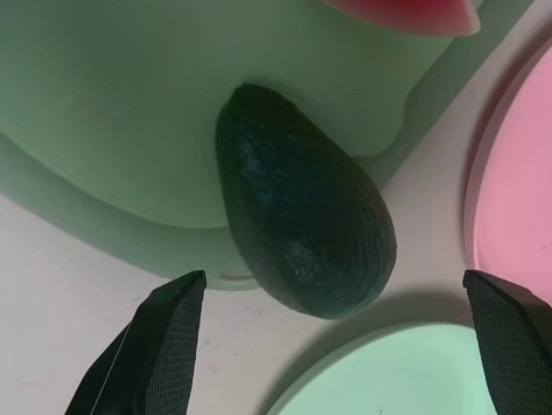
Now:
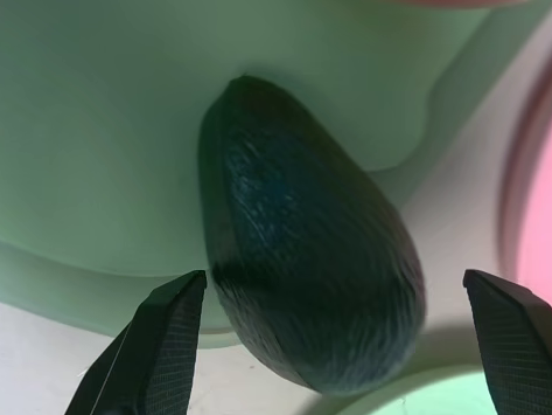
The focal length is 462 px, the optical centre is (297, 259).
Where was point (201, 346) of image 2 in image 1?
[221, 289]
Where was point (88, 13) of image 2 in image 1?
[156, 22]
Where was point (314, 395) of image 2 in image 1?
[308, 340]
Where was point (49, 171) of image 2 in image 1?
[116, 139]
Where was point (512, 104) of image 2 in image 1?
[472, 110]
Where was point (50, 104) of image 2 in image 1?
[122, 88]
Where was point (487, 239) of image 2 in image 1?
[451, 218]
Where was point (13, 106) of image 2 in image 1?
[95, 88]
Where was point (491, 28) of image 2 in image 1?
[456, 50]
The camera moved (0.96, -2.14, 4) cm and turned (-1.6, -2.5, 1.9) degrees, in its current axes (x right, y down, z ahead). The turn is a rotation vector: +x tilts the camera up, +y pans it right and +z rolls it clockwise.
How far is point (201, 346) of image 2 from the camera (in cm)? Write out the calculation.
Match in image 1: (221, 289)
Lens distortion: small
Without the rotation = (221, 289) rotated by (1.6, 2.5, -1.9) degrees = (242, 278)
Parallax in y = 278 - 346 = -68 px
Pixels from centre = 278 - 259 = 19 px
Depth = (focal length × move down - pixels from centre × move ahead) / parallax = (462 × (-2.14) - 19 × 4) / (-68) = (-988.68 - 76) / (-68) = -1064.68 / (-68) = 15.7 cm
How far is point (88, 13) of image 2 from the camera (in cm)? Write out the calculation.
Match in image 1: (156, 22)
Lens distortion: small
Without the rotation = (156, 22) rotated by (1.6, 2.5, -1.9) degrees = (168, 13)
Parallax in x = 168 - 88 = 80 px
Pixels from centre = 168 - 297 = -129 px
Depth = (focal length × move right - pixels from centre × move ahead) / parallax = (462 × 0.96 - (-129) × 4) / 80 = (443.52 - (-516)) / 80 = 959.52 / 80 = 12.0 cm
